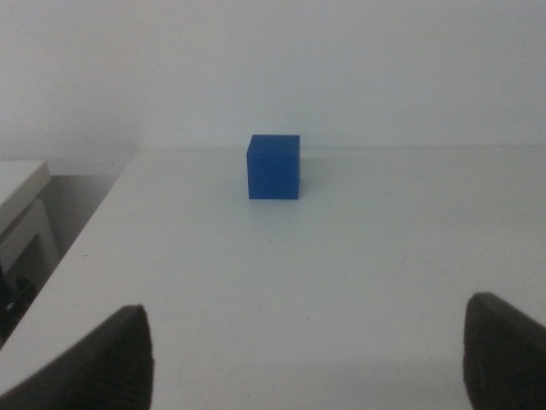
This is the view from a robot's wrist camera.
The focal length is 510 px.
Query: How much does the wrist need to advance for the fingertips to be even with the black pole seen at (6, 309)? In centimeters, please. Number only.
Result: 29.5
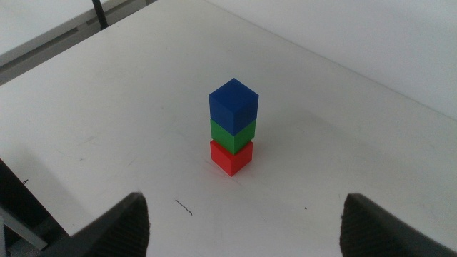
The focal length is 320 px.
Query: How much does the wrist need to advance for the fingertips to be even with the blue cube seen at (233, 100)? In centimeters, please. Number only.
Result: 32.2
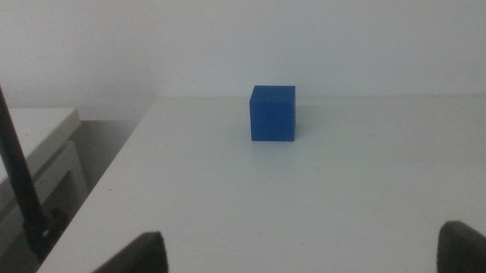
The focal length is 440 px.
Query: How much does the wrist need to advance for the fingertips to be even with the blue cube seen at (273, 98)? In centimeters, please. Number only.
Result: 40.0
